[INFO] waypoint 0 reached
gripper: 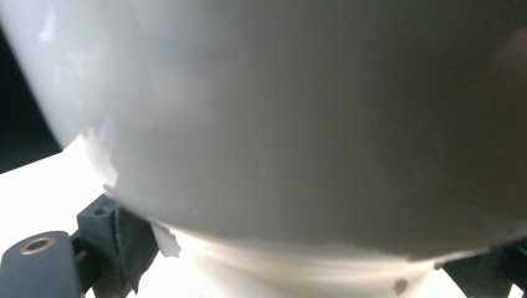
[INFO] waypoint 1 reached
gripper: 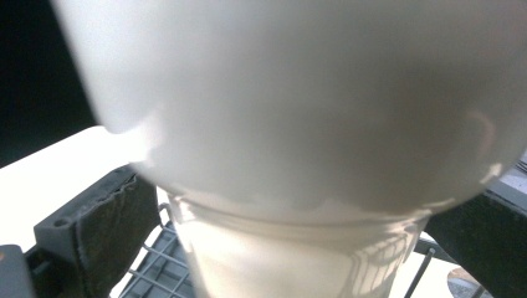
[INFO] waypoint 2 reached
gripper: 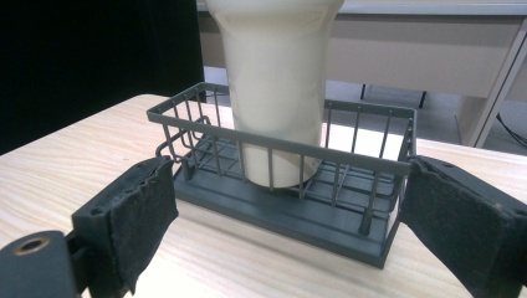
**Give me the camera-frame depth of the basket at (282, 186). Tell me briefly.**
Looks like 239 millimetres.

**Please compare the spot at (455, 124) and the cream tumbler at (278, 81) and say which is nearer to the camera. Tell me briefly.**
Looks like the cream tumbler at (278, 81).

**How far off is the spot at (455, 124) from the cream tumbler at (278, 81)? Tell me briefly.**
1883 millimetres or so.

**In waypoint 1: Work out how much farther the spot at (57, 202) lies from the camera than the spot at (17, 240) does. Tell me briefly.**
Approximately 45 millimetres.

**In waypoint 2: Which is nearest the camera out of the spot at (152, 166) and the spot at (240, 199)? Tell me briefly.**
The closer one is the spot at (152, 166).

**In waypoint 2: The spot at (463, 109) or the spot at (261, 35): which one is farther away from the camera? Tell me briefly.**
It would be the spot at (463, 109).

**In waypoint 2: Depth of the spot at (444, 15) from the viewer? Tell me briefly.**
Around 1164 millimetres.

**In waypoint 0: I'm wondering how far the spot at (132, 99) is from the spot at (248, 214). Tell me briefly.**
32 millimetres

